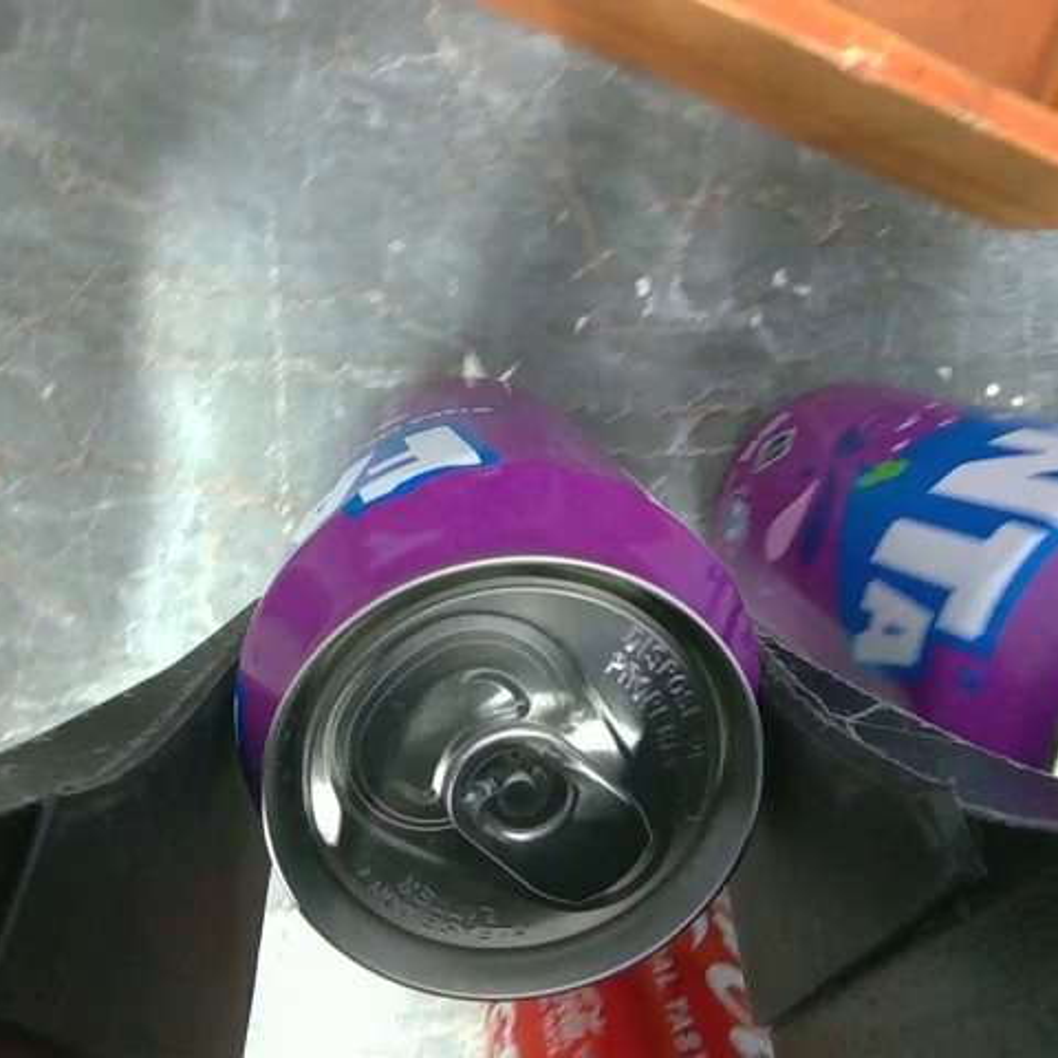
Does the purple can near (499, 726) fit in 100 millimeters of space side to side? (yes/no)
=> yes
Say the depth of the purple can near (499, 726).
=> Roughly 96 millimeters from the viewpoint.
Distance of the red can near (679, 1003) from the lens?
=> I'd estimate 156 millimeters.
